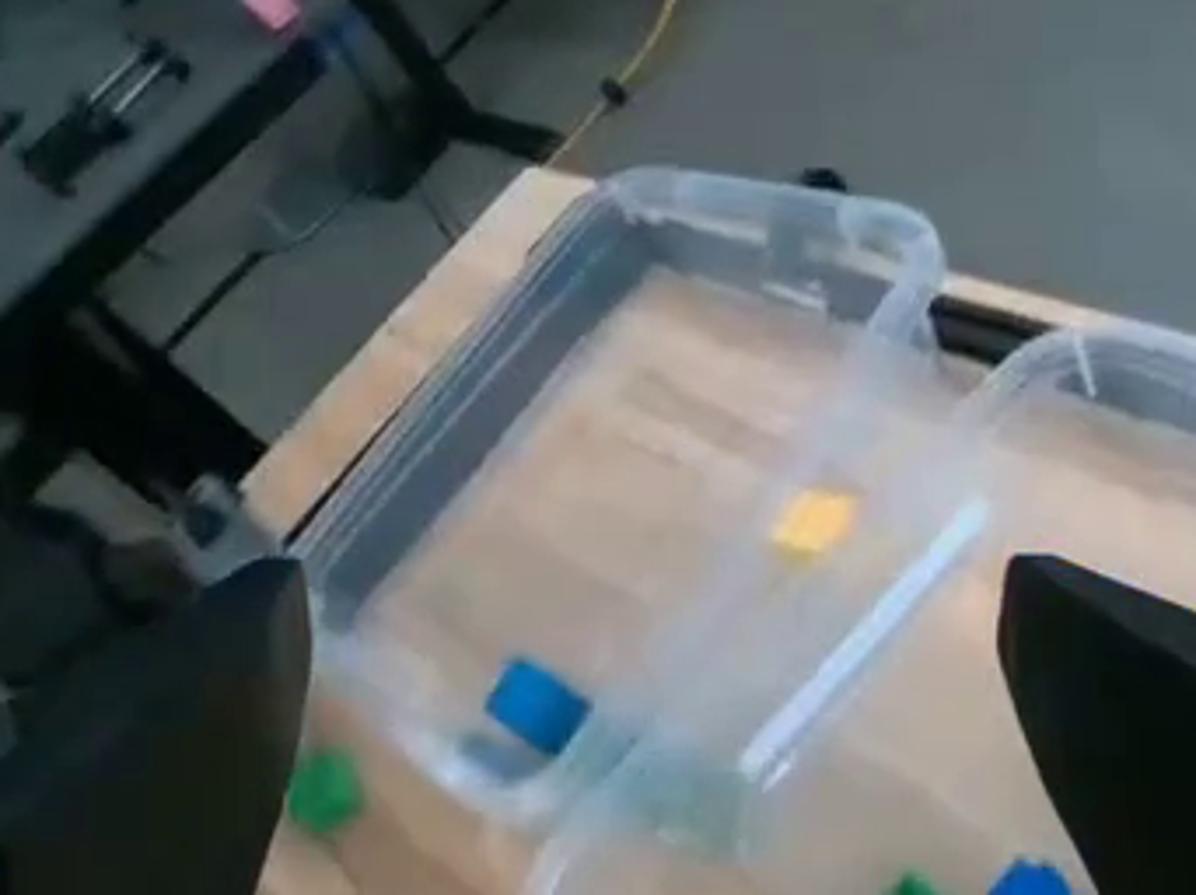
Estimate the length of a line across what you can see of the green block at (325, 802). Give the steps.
True size ≈ 4.2 cm
Edges: (325, 749), (325, 837)
Apparent size = 837 − 749 = 88 px
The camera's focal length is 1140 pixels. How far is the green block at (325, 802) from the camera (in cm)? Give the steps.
Depth = focal length × true size / apparent size = 1140 × 4.2 / 88 = 54.4 cm
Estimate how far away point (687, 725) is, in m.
0.350
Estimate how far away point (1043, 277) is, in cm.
164.4
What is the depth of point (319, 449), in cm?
77.0
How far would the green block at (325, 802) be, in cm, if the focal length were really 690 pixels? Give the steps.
Depth = focal length × true size / apparent size = 690 × 4.2 / 88 = 32.9 cm
